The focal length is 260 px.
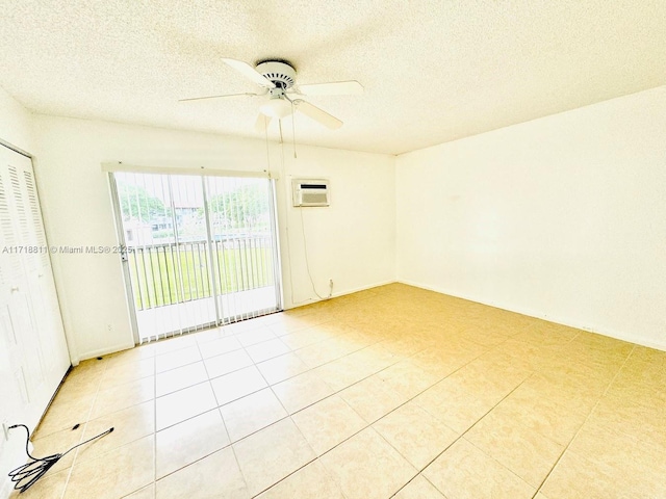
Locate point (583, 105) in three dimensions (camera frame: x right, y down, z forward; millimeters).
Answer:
(2572, -1481, 2662)

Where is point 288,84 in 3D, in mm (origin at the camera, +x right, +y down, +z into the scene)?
(-310, -1157, 1817)

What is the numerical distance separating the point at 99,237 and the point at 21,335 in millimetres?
1166

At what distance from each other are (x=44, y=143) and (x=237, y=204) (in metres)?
1.76

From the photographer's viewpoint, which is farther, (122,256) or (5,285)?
(122,256)

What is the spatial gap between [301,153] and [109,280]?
278 centimetres

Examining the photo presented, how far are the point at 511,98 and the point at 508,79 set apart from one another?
0.45 m

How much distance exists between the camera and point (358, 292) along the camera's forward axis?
4539 mm

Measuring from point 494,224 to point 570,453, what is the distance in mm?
2732

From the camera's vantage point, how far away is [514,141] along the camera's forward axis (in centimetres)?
324

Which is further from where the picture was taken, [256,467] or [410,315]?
[410,315]

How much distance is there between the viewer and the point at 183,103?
224cm

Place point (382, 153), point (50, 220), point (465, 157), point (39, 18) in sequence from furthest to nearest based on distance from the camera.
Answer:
point (382, 153)
point (465, 157)
point (50, 220)
point (39, 18)

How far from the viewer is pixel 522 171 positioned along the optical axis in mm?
3213

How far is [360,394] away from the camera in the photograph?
200 centimetres

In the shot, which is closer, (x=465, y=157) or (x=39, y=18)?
(x=39, y=18)

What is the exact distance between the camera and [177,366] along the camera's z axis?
8.18 ft

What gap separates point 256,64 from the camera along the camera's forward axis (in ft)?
5.66

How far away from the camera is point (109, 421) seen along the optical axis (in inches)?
72.5

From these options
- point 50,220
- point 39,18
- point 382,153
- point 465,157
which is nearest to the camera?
point 39,18

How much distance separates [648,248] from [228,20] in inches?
154

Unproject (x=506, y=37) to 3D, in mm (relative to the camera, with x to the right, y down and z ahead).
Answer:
(1046, -1278, 1563)

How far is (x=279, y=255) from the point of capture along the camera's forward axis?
371 centimetres
